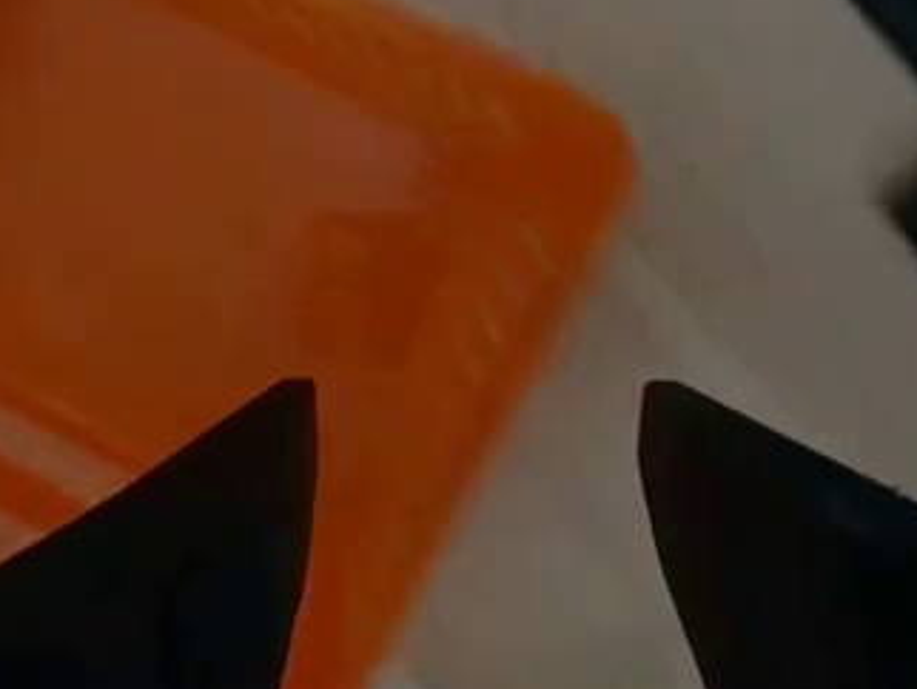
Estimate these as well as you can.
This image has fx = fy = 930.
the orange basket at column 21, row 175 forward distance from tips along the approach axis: 9.9cm.
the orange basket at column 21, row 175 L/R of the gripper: Left.
